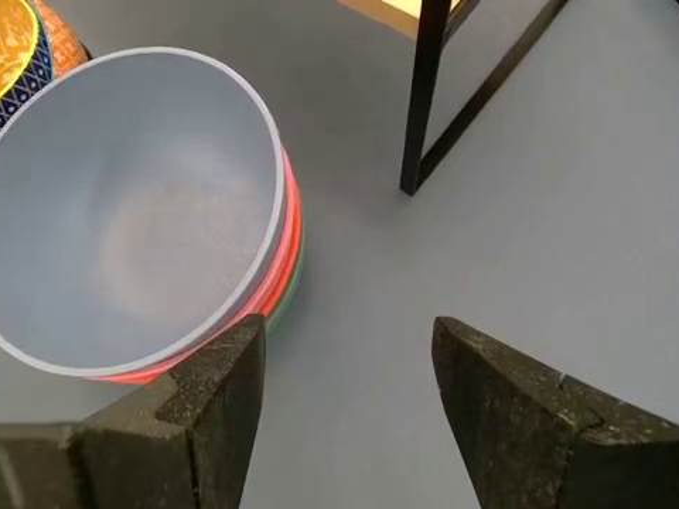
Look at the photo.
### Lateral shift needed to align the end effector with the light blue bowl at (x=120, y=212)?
11.7 cm to the left

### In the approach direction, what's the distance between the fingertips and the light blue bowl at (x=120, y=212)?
roughly 15.6 cm

